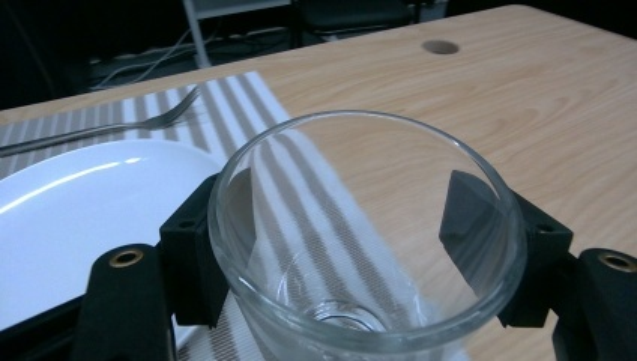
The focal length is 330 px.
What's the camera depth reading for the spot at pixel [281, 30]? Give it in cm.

198 cm.

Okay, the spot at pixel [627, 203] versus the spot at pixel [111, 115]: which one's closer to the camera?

The spot at pixel [627, 203].

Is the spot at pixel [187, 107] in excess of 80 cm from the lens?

Nope.

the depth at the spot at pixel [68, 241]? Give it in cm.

22 cm.

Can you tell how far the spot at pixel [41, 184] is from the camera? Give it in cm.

25 cm.

